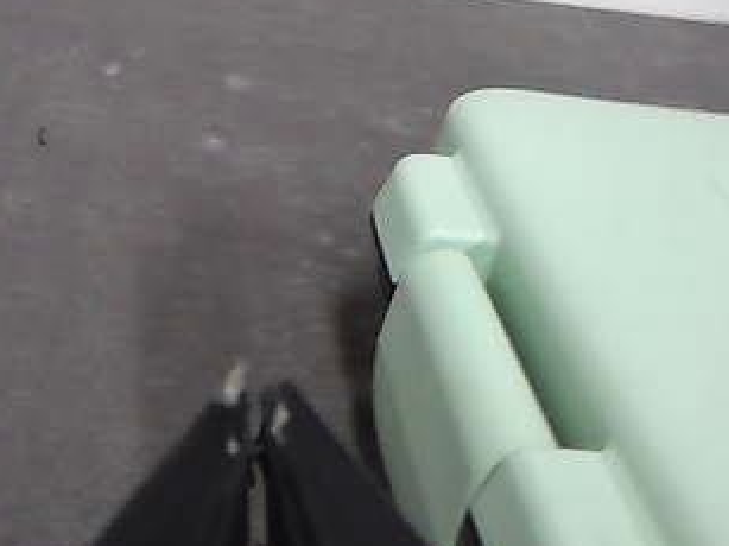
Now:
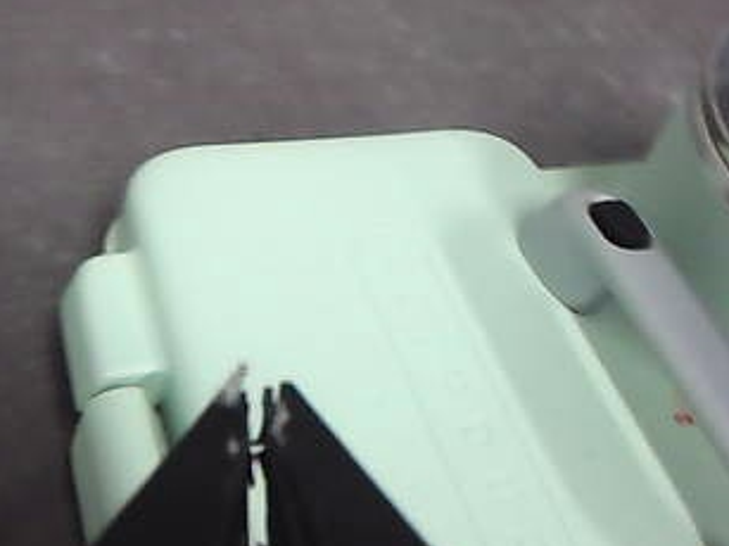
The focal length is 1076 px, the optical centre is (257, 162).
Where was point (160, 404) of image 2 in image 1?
[490, 280]
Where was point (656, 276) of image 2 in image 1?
out of view
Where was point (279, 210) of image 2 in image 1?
[616, 136]
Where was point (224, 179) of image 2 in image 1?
[553, 109]
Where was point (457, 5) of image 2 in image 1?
out of view
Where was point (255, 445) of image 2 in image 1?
on the gripper
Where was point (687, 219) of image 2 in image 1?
out of view
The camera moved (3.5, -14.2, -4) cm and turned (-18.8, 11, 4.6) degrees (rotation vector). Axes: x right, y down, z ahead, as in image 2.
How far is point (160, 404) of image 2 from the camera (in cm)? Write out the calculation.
Same point in image 1: (490, 280)
Lens distortion: small
With the camera's turn undone = (490, 280) rotated by (18.8, -11, -4.6) degrees = (275, -88)
Parallax in y = -88 − 404 = -492 px
Pixels from centre = -88 − 162 = -250 px
Depth = (focal length × move down − pixels from centre × move ahead) ÷ parallax = (1076 × (-14.2) − (-250) × (-4)) ÷ (-492) = (-15279.2 − 1000) ÷ (-492) = -16279.2 ÷ (-492) = 33.1 cm
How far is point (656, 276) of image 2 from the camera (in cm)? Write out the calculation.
Same point in image 1: out of view, so can't triangulate
Estimated depth ≈ 33.2 cm
